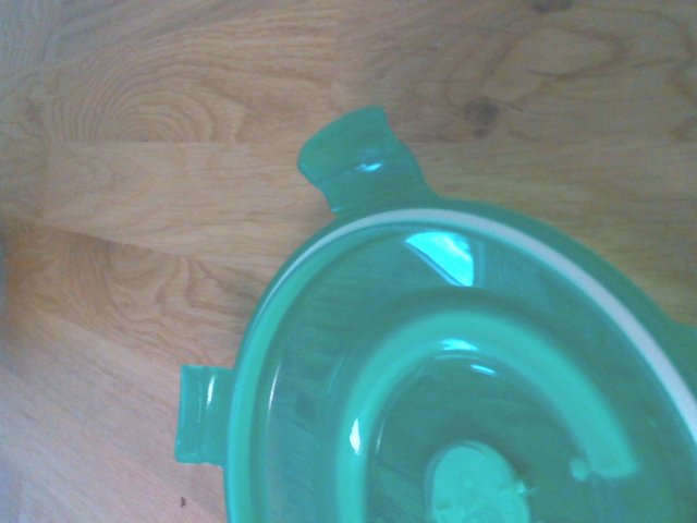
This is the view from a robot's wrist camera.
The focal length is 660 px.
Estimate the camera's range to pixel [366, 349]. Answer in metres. approx. 0.203 m
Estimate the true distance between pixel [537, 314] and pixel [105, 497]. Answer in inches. approx. 10.4 in
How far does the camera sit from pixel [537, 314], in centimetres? approx. 16.5 cm
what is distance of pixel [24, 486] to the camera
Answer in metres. approx. 0.412 m
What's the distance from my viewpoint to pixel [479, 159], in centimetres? approx. 18.7 cm
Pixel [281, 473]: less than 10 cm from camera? no
